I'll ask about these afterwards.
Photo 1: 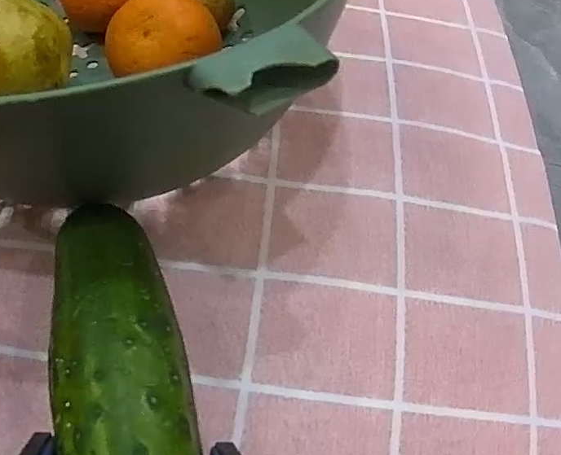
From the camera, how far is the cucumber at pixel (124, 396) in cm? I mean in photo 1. 12.2 cm from the camera.
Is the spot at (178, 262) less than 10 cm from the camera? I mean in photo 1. no
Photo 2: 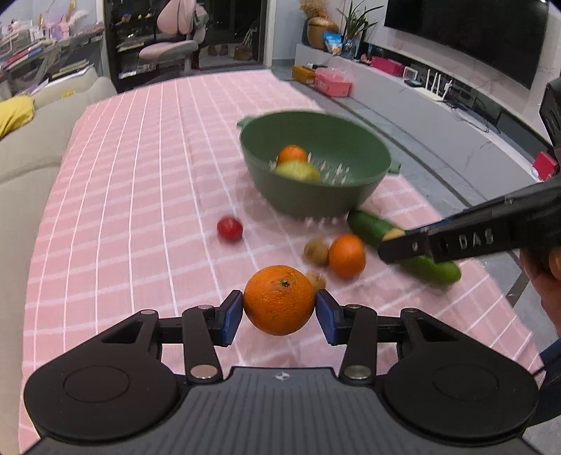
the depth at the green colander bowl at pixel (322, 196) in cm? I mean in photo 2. I'd estimate 26.9 cm.
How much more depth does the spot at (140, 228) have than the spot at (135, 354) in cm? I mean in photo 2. The spot at (140, 228) sits 23.6 cm further back.
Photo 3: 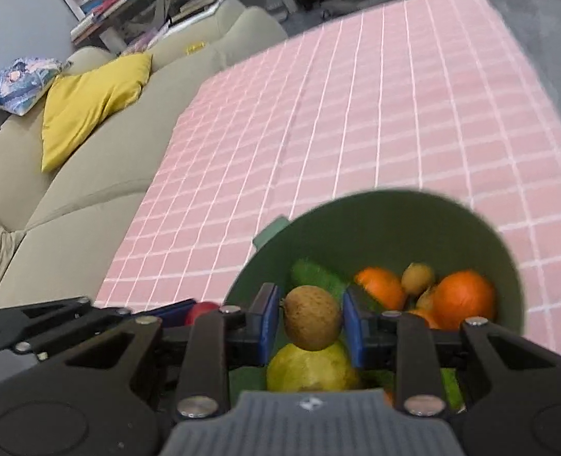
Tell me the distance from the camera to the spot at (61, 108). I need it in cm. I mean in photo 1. It's roughly 13.1 cm from the lens.
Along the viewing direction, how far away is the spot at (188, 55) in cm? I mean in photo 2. Looks like 172.5 cm.
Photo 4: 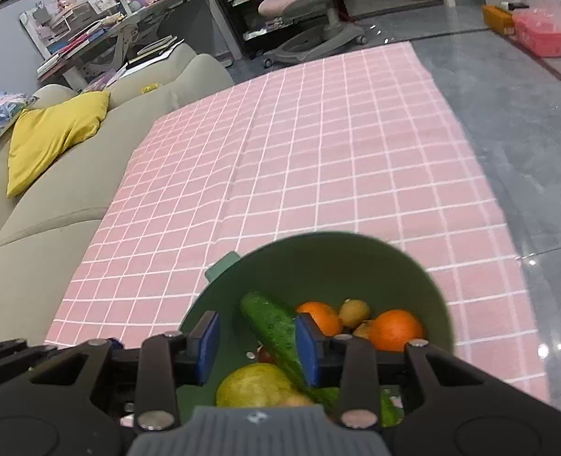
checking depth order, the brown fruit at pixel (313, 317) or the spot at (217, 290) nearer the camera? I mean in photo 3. The brown fruit at pixel (313, 317), I think.
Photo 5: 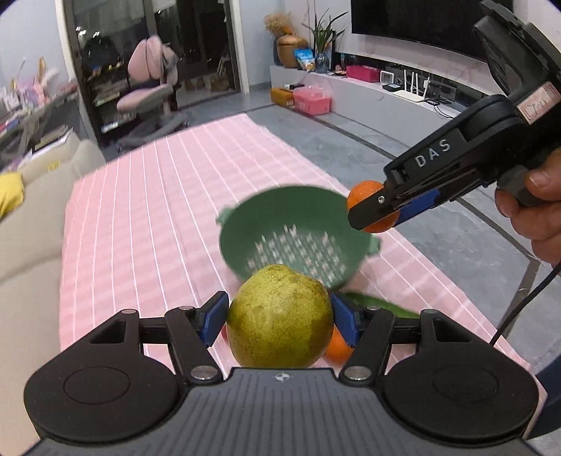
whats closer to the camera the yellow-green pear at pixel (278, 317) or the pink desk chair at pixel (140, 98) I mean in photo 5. The yellow-green pear, it seems.
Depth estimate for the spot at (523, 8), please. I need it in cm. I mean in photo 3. About 114.5 cm from the camera.
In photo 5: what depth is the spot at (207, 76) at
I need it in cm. Estimated at 329.8 cm.
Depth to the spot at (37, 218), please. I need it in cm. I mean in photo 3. About 93.9 cm from the camera.
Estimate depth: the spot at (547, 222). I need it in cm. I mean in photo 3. The spot at (547, 222) sits about 25.6 cm away.
